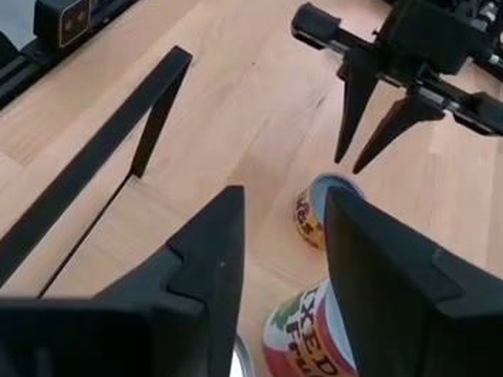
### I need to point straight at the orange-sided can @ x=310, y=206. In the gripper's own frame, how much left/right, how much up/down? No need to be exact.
5 cm right / 15 cm down

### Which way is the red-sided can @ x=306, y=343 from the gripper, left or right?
right

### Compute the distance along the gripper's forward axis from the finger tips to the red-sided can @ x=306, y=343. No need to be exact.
11 cm

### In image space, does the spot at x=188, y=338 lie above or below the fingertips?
below

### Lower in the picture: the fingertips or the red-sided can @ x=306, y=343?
the red-sided can @ x=306, y=343

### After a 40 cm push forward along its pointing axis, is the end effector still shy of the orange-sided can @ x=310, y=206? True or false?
false

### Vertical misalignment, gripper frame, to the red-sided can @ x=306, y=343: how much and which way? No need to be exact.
14 cm down

